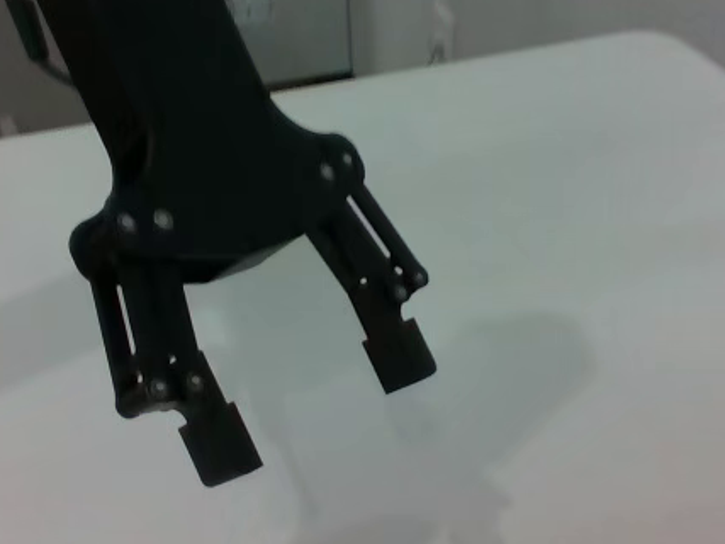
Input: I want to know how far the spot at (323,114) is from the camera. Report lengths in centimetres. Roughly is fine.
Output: 65
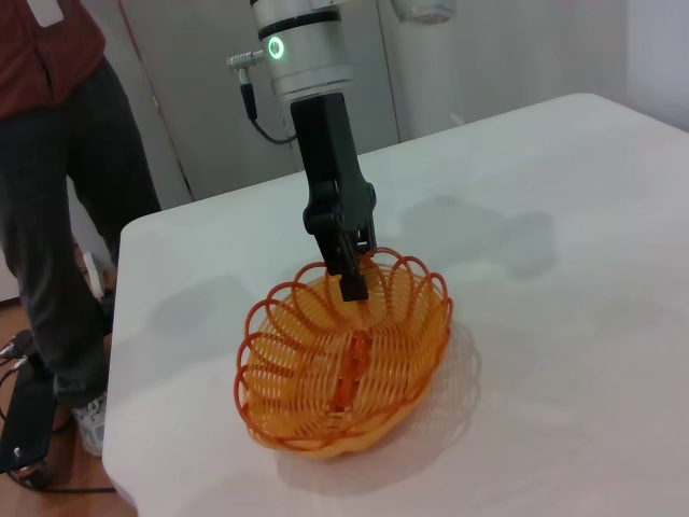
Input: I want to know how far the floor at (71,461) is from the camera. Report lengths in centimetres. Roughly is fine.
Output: 141
